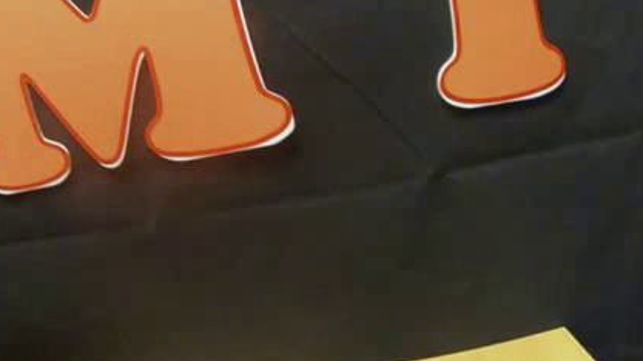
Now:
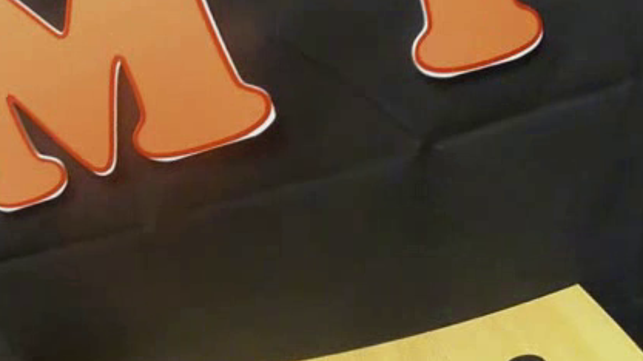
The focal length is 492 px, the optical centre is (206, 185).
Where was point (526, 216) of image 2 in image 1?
[525, 253]
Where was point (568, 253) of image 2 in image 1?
[560, 295]
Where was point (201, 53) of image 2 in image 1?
[228, 54]
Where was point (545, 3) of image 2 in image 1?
[571, 45]
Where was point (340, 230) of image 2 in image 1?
[340, 249]
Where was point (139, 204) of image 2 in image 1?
[142, 201]
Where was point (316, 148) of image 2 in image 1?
[330, 164]
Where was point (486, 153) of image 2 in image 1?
[495, 186]
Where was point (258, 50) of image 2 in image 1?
[285, 58]
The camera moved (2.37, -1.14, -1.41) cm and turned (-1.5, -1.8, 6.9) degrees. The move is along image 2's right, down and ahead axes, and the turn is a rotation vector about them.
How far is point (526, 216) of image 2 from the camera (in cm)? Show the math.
Same point in image 1: (525, 253)
Lens distortion: too large to triangulate
Depth by eye: about 51.9 cm
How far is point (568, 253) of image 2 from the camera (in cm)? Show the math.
Same point in image 1: (560, 295)
Lens distortion: too large to triangulate
Depth by eye: about 52.6 cm
